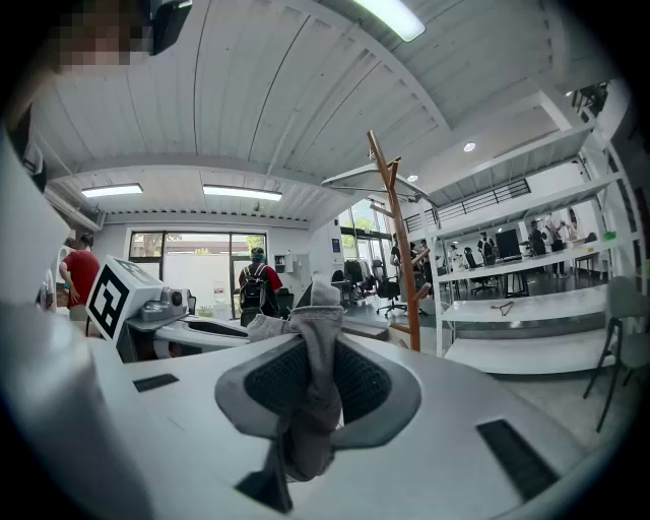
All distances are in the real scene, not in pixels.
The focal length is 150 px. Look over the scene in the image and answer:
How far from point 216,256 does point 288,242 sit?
6.275ft

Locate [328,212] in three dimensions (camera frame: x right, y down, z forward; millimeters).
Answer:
(111, -1149, 3762)

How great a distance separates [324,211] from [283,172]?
69.28 inches

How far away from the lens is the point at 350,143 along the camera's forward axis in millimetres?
1871

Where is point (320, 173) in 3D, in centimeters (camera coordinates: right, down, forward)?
(-6.4, -149.5, 249.1)

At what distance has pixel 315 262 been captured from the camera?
4.50 metres

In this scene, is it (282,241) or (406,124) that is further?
(282,241)

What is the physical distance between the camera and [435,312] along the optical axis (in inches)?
95.87

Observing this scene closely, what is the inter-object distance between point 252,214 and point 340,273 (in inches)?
117.78

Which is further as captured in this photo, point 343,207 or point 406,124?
point 343,207

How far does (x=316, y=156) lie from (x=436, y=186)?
5.596ft

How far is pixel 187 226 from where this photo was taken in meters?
2.92

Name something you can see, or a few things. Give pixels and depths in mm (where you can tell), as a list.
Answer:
- cap [316,326]
- coat rack [406,269]: 469 mm

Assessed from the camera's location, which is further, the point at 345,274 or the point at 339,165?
the point at 345,274

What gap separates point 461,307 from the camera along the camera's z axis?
50.40 inches

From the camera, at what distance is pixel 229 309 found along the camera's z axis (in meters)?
2.85

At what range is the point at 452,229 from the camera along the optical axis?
116.5cm

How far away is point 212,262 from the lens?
3.27 meters
